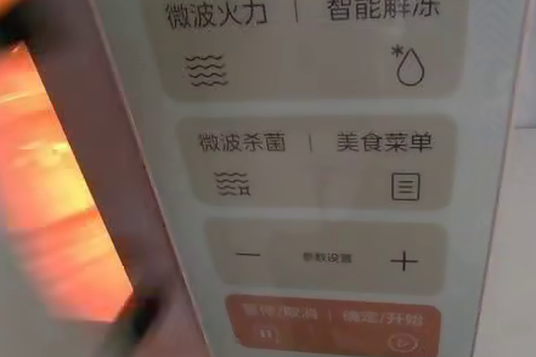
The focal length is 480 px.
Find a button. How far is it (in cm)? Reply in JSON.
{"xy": [320, 255], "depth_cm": 11.9}
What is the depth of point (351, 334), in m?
0.135
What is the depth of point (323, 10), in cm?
8.4
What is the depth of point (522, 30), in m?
0.081
